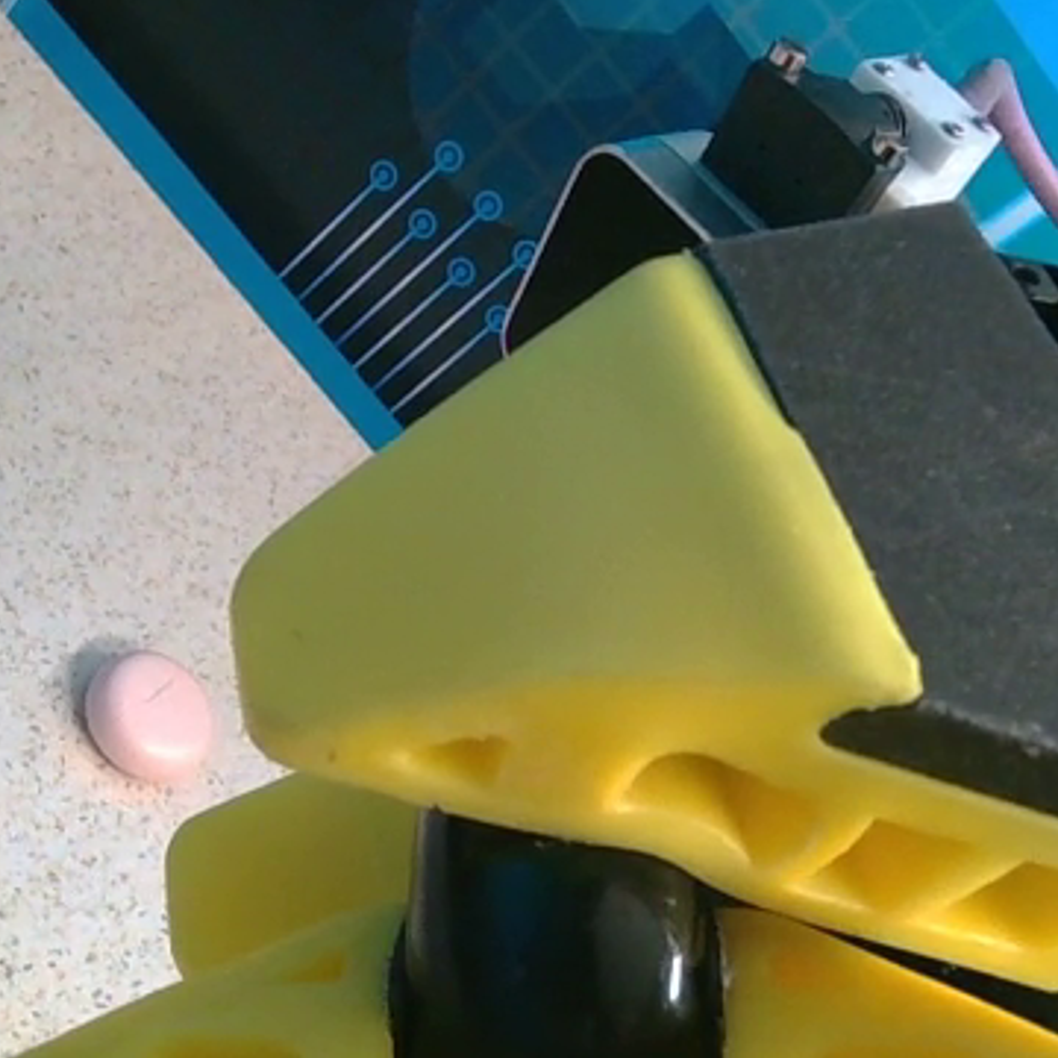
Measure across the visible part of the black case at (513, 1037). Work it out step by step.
Actual size ≈ 2.1 cm
Edge pixels: (395, 1037), (721, 1037)
Apparent size = 721 - 395 = 326 px
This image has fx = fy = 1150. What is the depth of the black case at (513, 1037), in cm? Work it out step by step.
Distance from the camera = focal length · actual size / apparent size = 1150 · 2.1 / 326 = 7.4 cm
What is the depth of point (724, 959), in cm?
8.2
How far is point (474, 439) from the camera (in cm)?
7.1
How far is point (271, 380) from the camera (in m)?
0.635
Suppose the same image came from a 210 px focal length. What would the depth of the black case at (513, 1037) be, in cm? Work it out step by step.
Distance from the camera = focal length · actual size / apparent size = 210 · 2.1 / 326 = 1.4 cm
